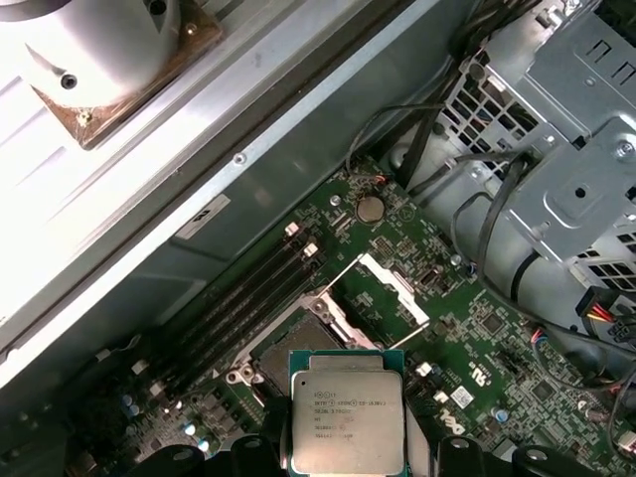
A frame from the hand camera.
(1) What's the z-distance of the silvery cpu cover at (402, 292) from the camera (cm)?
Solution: about 29.0 centimeters
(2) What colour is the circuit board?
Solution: The circuit board is green.
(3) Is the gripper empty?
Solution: No, it is holding a processor.
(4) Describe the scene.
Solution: A gripper at the bottom edge holds a processor with a metal lid above the inside of an open computer case. Below it is a circuit board with an open socket, surrounded by cables and metal brackets. A bright metal surface with a cylindrical part mounted on a brown plate is at the upper left.
